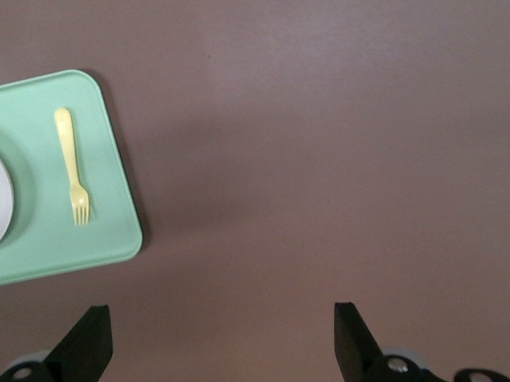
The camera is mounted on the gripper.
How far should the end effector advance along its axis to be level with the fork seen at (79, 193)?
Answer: Measured along the approach axis, the fingertips are short of the fork seen at (79, 193) by 35.6 cm.
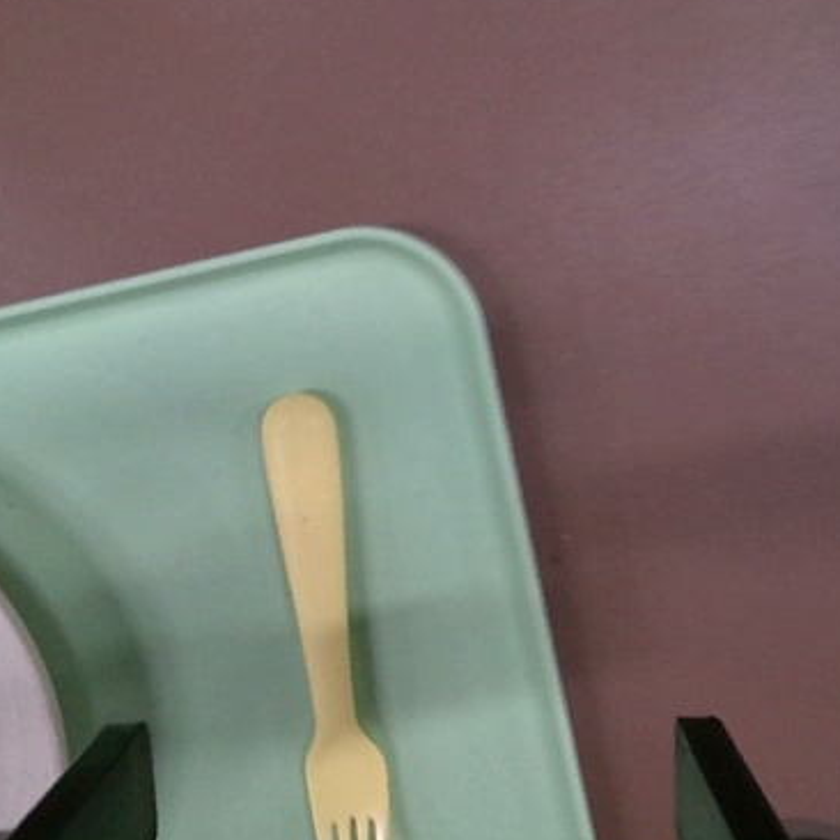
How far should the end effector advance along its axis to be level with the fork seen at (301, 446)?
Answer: Measured along the approach axis, the fingertips are short of the fork seen at (301, 446) by 10.2 cm.
